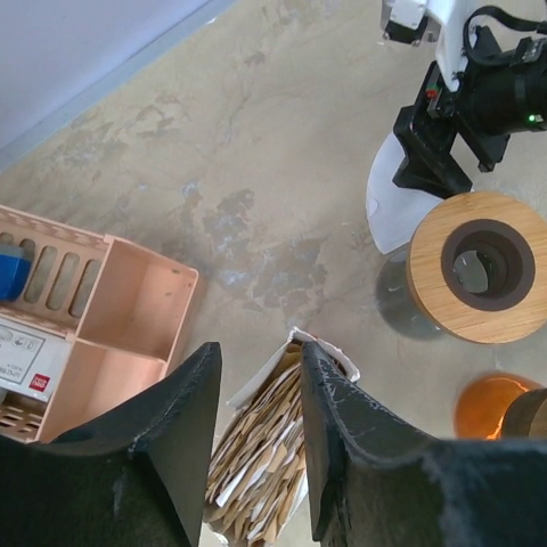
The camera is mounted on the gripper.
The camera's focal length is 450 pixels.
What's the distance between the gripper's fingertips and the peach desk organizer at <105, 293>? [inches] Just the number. 9.8
